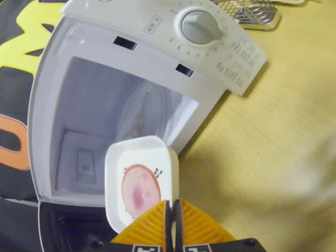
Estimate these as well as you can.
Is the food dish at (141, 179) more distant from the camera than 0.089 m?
yes
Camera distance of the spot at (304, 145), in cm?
about 13.0 cm
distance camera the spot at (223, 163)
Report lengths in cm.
about 21.5 cm
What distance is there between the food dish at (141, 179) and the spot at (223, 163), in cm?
about 11.7 cm
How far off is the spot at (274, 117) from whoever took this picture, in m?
about 0.170 m
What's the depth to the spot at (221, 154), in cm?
about 22.1 cm
